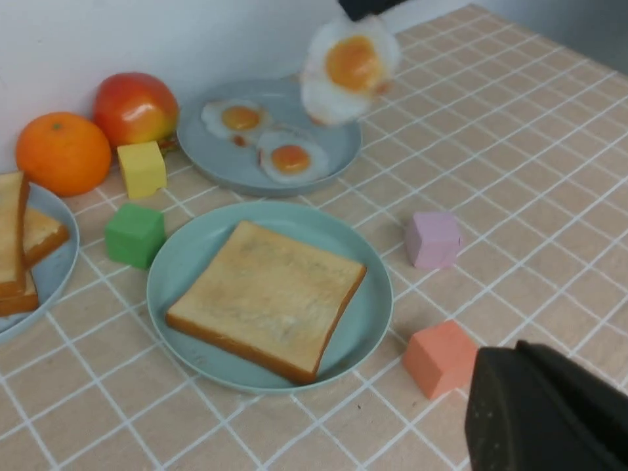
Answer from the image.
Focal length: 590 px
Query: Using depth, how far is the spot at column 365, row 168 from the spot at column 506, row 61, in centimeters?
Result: 32.0
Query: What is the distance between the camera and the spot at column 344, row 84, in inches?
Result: 17.4
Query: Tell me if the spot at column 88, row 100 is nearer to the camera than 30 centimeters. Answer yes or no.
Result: No.
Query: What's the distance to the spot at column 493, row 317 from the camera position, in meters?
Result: 0.473
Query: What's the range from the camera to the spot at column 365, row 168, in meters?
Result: 0.590
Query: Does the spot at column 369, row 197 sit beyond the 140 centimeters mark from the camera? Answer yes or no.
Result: No.
